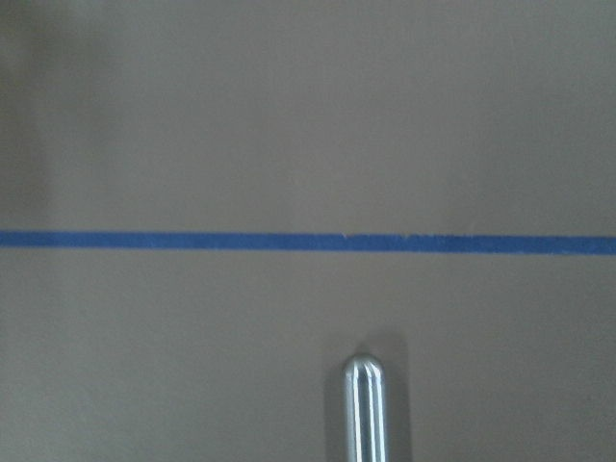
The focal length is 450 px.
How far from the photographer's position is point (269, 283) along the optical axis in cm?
25.8

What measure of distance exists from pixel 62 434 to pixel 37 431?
1.7 centimetres

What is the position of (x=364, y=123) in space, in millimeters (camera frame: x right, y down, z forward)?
(30, -60, 245)

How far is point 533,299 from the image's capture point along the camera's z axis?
0.242m

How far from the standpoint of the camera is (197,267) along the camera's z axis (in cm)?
26.3

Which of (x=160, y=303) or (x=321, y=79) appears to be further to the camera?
(x=160, y=303)

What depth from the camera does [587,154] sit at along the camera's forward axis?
233 millimetres

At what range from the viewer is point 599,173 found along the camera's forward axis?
0.766ft

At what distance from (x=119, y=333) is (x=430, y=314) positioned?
18.4cm

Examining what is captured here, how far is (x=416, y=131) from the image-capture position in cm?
24.2

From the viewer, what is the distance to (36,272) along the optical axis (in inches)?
10.80

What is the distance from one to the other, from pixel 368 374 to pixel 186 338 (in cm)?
10.9

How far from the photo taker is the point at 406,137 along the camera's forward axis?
0.797ft

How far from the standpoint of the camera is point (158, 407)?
0.894 ft

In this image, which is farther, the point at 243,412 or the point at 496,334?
the point at 243,412

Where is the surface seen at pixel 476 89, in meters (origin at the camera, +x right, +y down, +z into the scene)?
(0.089, -0.076, 0.236)

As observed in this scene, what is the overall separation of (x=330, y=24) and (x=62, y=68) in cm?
15.8

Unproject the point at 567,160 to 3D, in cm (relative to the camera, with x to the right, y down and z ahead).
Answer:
(13.6, -3.9, 23.5)

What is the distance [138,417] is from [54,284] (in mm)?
96

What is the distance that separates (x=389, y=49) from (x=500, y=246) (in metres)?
0.122

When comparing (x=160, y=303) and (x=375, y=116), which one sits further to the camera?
(x=160, y=303)
